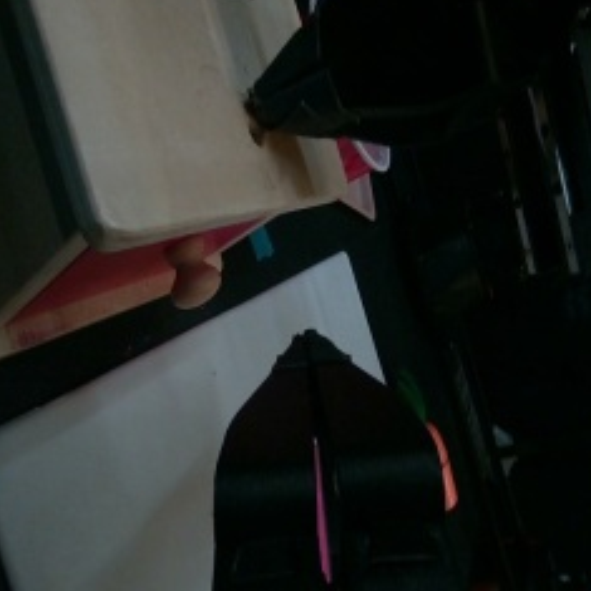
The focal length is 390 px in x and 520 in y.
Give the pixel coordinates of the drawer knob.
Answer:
(197, 280)

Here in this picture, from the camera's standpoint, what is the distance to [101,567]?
0.523ft

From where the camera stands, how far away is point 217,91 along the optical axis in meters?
0.137

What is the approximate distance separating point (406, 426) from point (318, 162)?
0.403 feet

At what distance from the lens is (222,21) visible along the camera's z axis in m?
0.148

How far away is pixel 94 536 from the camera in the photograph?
0.523ft

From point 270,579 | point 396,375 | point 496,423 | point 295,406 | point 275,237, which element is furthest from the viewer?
point 496,423

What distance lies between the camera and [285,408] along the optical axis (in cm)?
9.4

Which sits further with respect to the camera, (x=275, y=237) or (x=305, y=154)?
(x=275, y=237)

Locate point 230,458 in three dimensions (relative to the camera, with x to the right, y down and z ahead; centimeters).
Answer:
(-1.3, 2.4, 7.8)

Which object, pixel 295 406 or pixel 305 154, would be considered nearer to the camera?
pixel 295 406

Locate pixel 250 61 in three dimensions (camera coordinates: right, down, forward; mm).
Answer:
(-18, -70, 157)

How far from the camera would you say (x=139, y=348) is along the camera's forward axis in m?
0.200

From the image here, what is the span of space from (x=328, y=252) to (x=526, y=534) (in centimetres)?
57.8

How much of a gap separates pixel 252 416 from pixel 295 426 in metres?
0.010

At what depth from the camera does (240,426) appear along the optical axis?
87mm

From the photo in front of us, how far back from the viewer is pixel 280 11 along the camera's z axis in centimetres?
18.6
